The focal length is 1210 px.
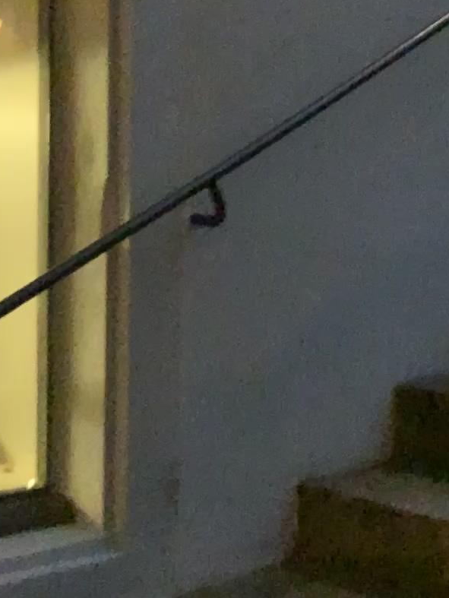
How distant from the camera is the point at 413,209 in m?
2.62

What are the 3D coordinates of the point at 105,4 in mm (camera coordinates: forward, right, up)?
(2116, -206, 512)

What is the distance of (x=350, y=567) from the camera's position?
2.31m

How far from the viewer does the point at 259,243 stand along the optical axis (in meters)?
2.32

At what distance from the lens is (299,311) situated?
2406mm

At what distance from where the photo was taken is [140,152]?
2.12 meters

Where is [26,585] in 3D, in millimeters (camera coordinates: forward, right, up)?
(2010, -324, -468)

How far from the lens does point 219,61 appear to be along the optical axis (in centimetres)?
223

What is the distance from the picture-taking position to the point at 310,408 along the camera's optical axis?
2.44 meters

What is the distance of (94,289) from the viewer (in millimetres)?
2186

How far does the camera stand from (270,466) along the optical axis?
2376mm
